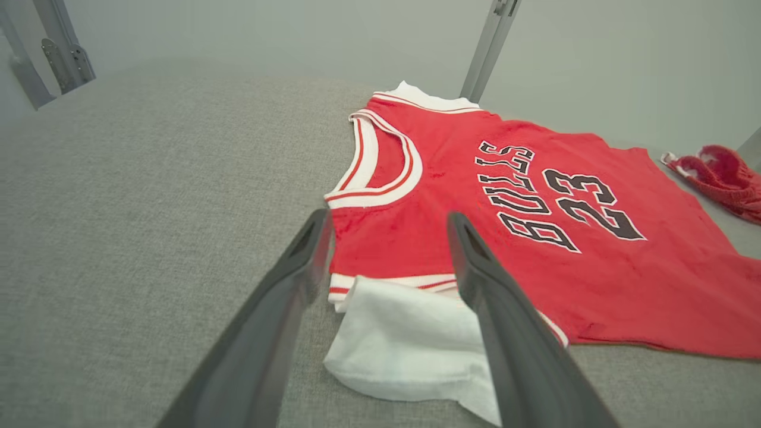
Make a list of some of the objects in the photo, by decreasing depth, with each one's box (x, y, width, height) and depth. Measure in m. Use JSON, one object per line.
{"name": "red basketball jersey", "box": [325, 82, 436, 276], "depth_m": 0.242}
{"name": "white cloth", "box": [324, 276, 177, 150], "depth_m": 0.148}

